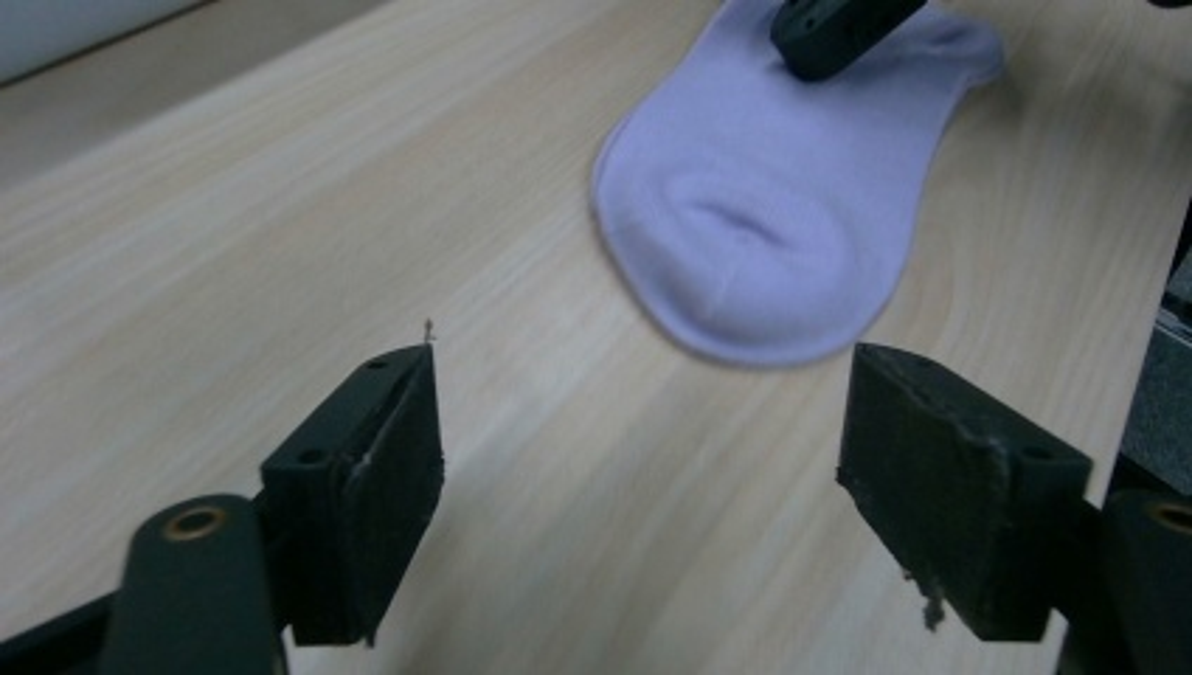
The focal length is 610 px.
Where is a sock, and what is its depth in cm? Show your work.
Position in the image: (760, 175)
Edge pixels: (649, 96), (912, 224)
Span in pixels = sqrt((912 - 649)^2 + (224 - 96)^2) = 292 px
Physical span ≈ 8.6 cm
Depth = focal length * physical span / span in pixels = 610 * 8.6 / 292 = 18.0 cm
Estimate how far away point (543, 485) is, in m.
0.123
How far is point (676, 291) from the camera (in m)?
0.152
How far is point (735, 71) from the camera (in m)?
0.191
